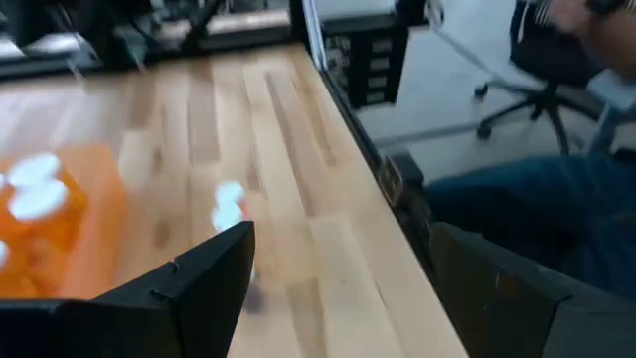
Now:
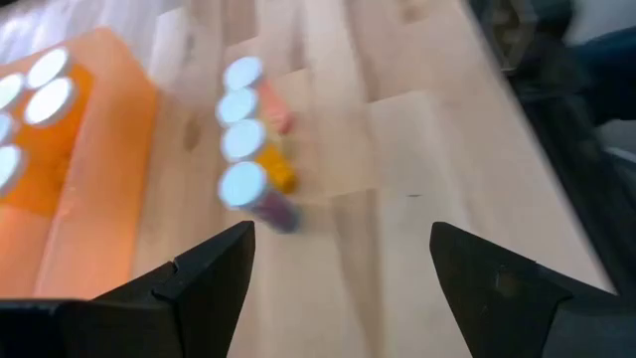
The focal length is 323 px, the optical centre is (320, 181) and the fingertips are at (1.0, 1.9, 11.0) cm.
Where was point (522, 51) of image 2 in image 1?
[398, 195]
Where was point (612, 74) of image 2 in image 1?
[444, 211]
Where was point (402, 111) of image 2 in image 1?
[332, 226]
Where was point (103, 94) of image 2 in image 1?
[92, 198]
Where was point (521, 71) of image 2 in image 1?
[398, 207]
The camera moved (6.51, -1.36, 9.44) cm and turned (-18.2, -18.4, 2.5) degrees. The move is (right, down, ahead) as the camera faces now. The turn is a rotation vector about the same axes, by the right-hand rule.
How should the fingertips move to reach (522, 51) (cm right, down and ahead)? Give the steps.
Same point in image 1: (398, 195)
Lens distortion: small, but there's too little parallax to triangulate reliably
Depth by eye ≈ 19.1 cm
Right of the camera ≈ 12.1 cm
Down from the camera ≈ -7.8 cm
From the fingertips = (right, down, depth) - fingertips = (12.1, -7.8, 19.1) - (1.0, 1.9, 11.0) = (11.1, -9.7, 8.1) cm
Between the fingers? no
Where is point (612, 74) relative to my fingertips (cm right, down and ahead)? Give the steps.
Same point in image 1: (444, 211)
Lens distortion: small, but there's too little parallax to triangulate reliably
Depth by eye ≈ 19.9 cm
Right of the camera ≈ 18.3 cm
Down from the camera ≈ -6.7 cm
From the fingertips = (right, down, depth) - fingertips = (18.3, -6.7, 19.9) - (1.0, 1.9, 11.0) = (17.3, -8.6, 8.9) cm
Between the fingers? no
